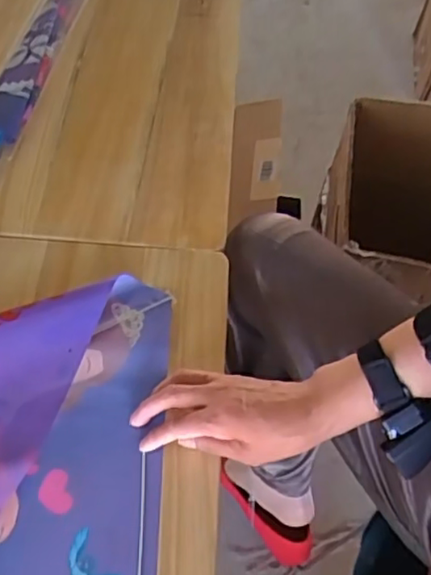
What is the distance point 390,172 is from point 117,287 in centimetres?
60.6

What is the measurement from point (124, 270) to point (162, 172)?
14.9 centimetres

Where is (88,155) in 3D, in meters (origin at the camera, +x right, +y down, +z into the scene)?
(-0.170, -0.177, 0.782)

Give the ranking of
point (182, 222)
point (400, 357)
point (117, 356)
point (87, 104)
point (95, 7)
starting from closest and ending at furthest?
point (400, 357) < point (117, 356) < point (182, 222) < point (87, 104) < point (95, 7)

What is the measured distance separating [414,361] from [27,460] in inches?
13.72

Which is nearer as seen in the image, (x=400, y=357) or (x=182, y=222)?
(x=400, y=357)

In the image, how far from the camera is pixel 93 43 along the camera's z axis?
892mm

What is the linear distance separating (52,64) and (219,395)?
0.602m

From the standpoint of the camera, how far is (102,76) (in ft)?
2.772

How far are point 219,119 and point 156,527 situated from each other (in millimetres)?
568

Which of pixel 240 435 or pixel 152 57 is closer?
pixel 240 435

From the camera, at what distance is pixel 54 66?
86.7 cm

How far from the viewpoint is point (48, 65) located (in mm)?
850

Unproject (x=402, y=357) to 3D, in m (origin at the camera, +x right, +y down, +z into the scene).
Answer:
(0.148, 0.055, 0.494)

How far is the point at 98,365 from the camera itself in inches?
23.52

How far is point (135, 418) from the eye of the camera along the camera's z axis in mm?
559

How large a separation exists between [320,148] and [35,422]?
1.410 metres

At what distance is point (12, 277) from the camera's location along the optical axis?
2.217 feet

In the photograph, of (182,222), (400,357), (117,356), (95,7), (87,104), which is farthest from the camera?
(95,7)

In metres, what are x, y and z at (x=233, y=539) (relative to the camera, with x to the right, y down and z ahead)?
(0.029, 0.427, 1.042)

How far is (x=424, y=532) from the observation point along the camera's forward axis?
1.889 ft

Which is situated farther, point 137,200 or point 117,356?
point 137,200

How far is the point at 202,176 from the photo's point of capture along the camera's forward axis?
2.569 ft
